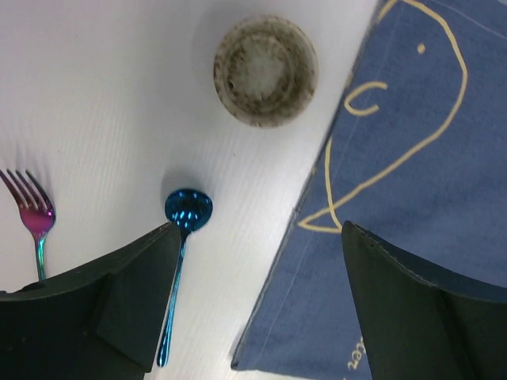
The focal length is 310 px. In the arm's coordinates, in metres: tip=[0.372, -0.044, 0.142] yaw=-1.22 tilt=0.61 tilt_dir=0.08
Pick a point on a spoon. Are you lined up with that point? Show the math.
Spoon: at (188, 207)
Where the gripper would land if it went straight down: (234, 172)
Error right in the picture ≈ -0.039 m
Error up in the picture ≈ -0.021 m
Picture right, in the arm's axes = (cos(yaw), sin(yaw)) = (cos(-1.22), sin(-1.22)) = (0.344, -0.939)
Picture up, in the arm's axes = (-sin(yaw), cos(yaw)) = (0.939, 0.344)
Move = error right · picture right + error up · picture up = -0.039 · (0.344, -0.939) + (-0.021) · (0.939, 0.344) = (-0.033, 0.029) m
New position = tip + move = (0.372, -0.044) + (-0.033, 0.029) = (0.339, -0.015) m
Length of the move = √((-0.033)² + 0.029²) = 0.044 m
Lined up (within 0.02 m)? 0.044 ≥ 0.02, so no
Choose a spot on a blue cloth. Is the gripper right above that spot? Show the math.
Blue cloth: at (432, 63)
Where the gripper would land if it went straight down: (234, 172)
Error right in the picture ≈ 0.169 m
Error up in the picture ≈ 0.089 m
Picture right, in the arm's axes = (cos(yaw), sin(yaw)) = (cos(-1.22), sin(-1.22)) = (0.344, -0.939)
Picture up, in the arm's axes = (-sin(yaw), cos(yaw)) = (0.939, 0.344)
Move = error right · picture right + error up · picture up = 0.169 · (0.344, -0.939) + 0.089 · (0.939, 0.344) = (0.142, -0.128) m
New position = tip + move = (0.372, -0.044) + (0.142, -0.128) = (0.514, -0.172) m
Length of the move = √(0.142² + (-0.128)²) = 0.191 m
Lined up (within 0.02 m)? 0.191 ≥ 0.02, so no
